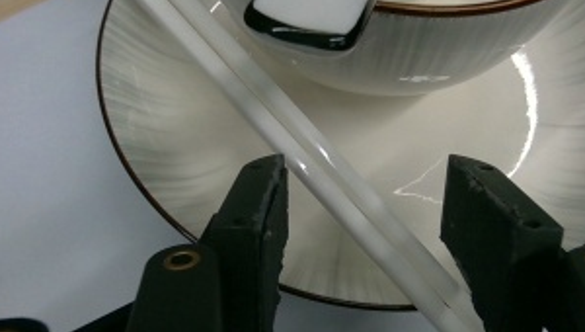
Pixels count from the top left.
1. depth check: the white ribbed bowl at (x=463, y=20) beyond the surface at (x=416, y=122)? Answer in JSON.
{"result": false}
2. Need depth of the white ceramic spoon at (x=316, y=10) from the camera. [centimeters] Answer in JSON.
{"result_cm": 6.3}
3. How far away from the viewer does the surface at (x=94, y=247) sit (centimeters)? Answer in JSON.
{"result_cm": 14.6}
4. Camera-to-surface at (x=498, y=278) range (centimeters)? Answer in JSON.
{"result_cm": 7.1}
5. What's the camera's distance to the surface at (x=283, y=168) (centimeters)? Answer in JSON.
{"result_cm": 9.2}
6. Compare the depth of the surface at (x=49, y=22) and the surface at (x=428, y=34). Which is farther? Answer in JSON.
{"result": "surface at (x=49, y=22)"}
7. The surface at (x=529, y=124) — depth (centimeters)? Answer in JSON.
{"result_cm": 14.5}
